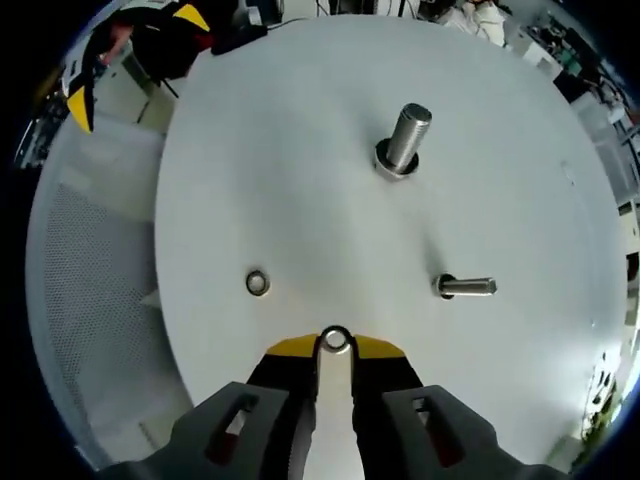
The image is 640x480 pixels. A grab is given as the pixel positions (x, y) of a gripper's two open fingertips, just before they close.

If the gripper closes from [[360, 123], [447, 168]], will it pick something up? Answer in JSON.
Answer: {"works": true}

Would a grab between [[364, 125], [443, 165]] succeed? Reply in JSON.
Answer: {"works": true}

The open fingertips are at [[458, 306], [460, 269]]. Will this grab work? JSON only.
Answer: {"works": true}

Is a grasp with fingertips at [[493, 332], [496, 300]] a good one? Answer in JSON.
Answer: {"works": false, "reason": "misses"}

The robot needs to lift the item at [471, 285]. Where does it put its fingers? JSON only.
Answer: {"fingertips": [[453, 251], [464, 323]]}

